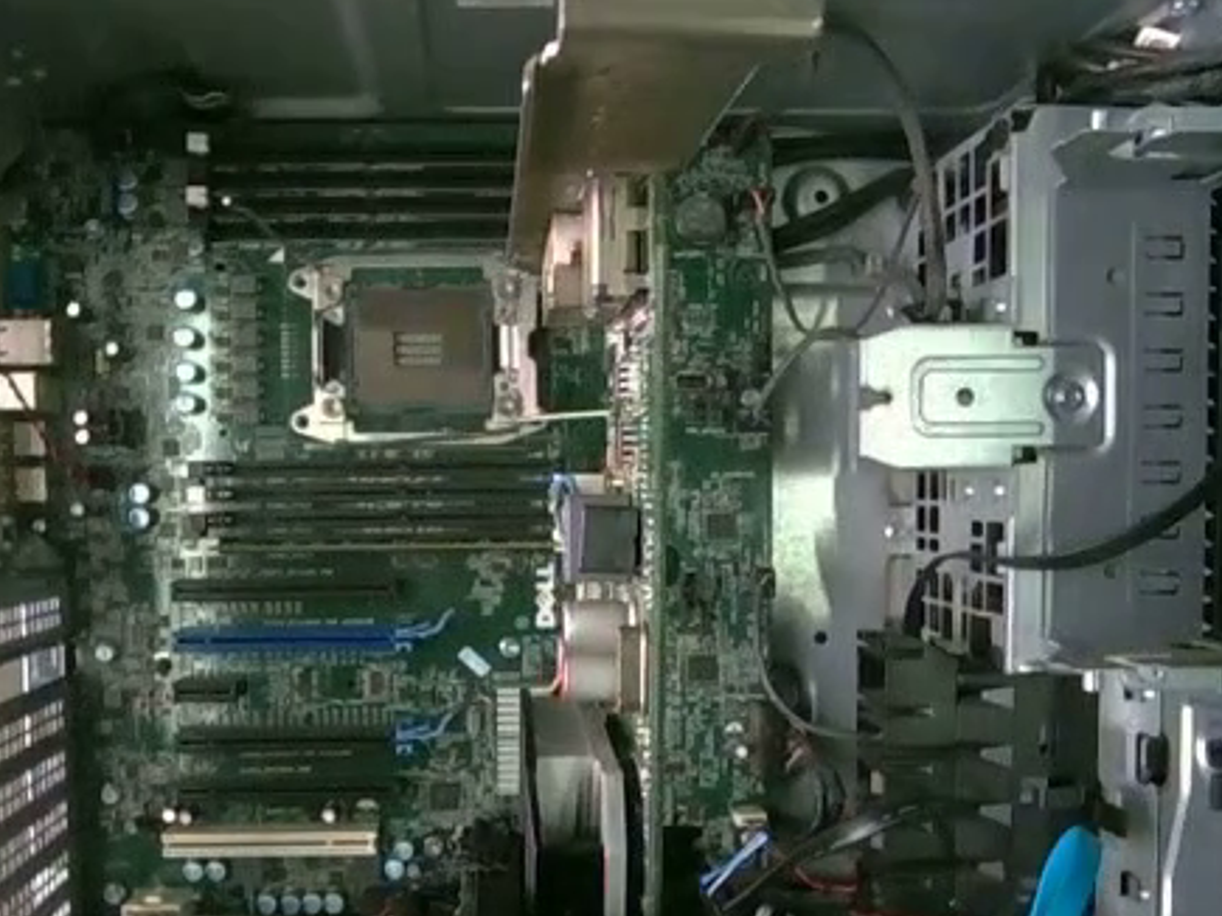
How long is the silver bracket at pixel (959, 394) in reality? [inches] Digits only.
3.4
Width of the silver bracket at pixel (959, 394) please. [inches] Digits only.
1.8
Estimate the real-world distance between the silver bracket at pixel (959, 394) and the CPU socket at pixel (422, 358). [inches] Digits only.
7.9
Give your best guess for how wide the CPU socket is. [inches] Digits only.
3.4
